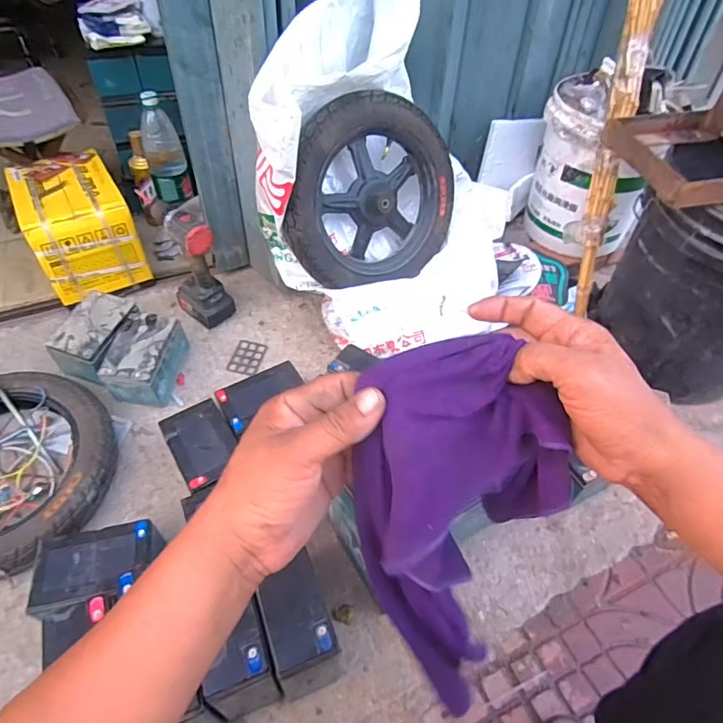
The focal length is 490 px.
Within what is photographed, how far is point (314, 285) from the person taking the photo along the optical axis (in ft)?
3.118

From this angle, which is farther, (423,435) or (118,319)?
(118,319)

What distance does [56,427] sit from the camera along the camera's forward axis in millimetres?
879

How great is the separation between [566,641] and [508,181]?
1041mm

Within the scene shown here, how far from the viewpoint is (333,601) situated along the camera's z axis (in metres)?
0.739

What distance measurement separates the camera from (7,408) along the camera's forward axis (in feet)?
2.834

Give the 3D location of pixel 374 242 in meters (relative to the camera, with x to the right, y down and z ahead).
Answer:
(0.026, -0.245, 1.007)

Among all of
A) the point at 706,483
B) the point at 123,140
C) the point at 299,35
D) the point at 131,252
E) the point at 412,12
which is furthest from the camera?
the point at 123,140

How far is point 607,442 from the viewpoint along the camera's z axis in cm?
30.6

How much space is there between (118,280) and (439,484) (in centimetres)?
96.9

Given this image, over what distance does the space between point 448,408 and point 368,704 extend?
0.568 metres

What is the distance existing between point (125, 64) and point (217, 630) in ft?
4.159

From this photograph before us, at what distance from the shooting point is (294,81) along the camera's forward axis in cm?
80.3

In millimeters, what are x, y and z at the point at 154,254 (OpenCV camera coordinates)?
(-507, -263, 1197)

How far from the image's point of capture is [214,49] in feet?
2.829

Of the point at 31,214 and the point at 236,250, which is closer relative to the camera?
the point at 31,214

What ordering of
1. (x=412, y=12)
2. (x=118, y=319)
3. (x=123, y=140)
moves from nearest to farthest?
(x=412, y=12) < (x=118, y=319) < (x=123, y=140)

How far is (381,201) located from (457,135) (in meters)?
0.440

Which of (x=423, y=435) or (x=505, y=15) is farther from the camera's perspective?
(x=505, y=15)

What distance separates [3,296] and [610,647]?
1375mm

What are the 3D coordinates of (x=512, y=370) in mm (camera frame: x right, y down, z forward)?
(103, 6, 332)

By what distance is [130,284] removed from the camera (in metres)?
1.078

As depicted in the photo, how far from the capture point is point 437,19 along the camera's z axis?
917mm
